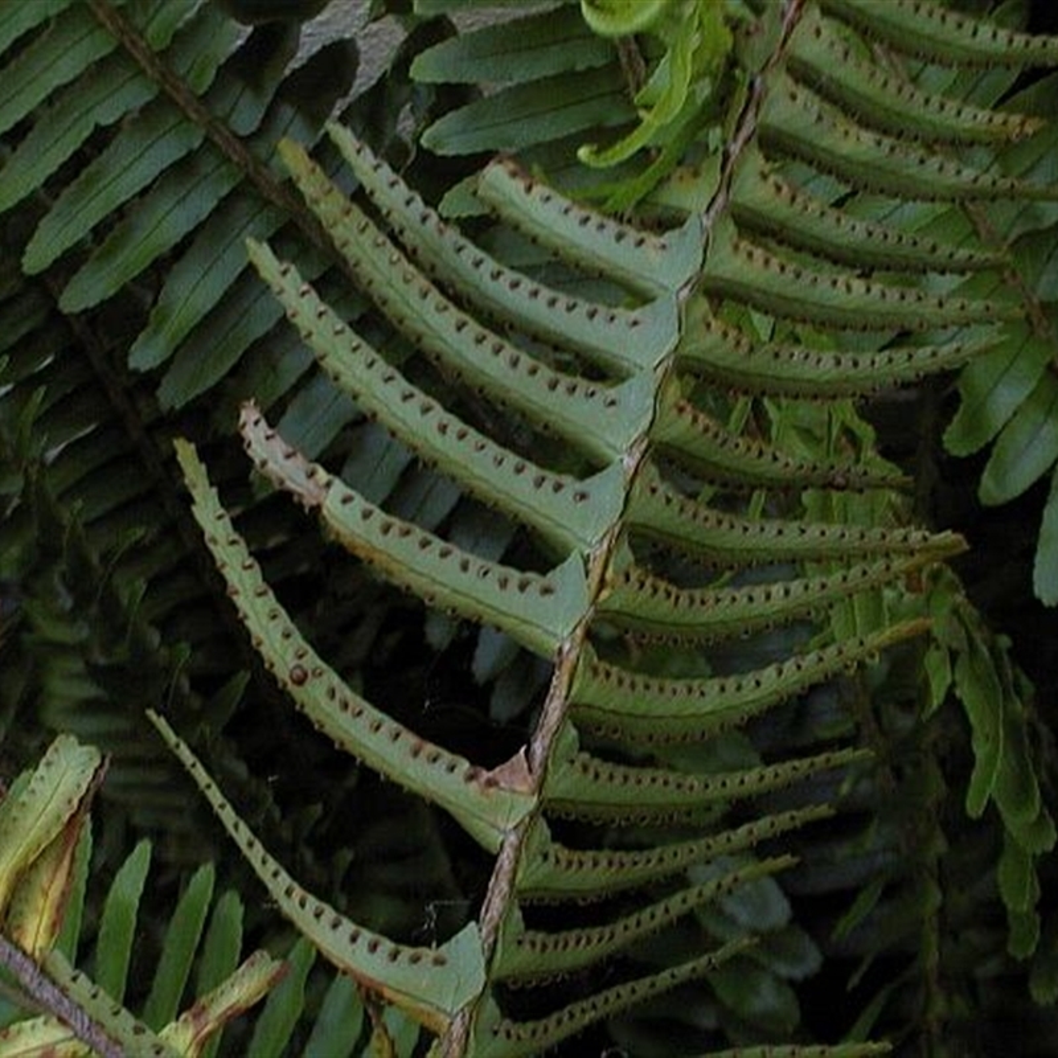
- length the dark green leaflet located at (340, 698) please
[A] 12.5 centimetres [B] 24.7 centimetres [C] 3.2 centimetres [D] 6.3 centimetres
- D
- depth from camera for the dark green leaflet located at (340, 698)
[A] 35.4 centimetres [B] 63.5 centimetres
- A
